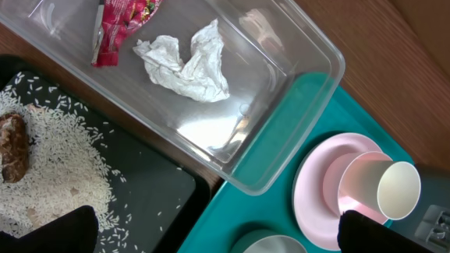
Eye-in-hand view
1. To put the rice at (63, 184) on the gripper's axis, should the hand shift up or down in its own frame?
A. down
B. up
A. down
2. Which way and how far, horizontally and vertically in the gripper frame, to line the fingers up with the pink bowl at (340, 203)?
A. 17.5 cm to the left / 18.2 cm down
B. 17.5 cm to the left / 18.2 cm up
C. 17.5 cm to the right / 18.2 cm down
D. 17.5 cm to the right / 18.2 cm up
C. 17.5 cm to the right / 18.2 cm down
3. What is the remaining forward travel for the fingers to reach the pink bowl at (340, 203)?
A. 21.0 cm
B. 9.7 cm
A. 21.0 cm
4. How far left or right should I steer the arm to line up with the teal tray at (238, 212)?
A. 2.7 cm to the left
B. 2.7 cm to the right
B. 2.7 cm to the right
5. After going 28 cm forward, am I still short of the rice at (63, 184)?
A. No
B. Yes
A. No
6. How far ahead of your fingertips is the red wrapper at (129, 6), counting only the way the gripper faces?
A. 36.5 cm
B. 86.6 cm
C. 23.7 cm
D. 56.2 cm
C. 23.7 cm
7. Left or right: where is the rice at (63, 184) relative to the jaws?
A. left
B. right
A. left
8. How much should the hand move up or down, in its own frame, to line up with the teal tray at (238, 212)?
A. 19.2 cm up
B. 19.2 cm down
B. 19.2 cm down
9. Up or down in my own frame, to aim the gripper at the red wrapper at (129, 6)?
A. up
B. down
A. up
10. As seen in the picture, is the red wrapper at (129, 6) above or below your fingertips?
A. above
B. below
A. above
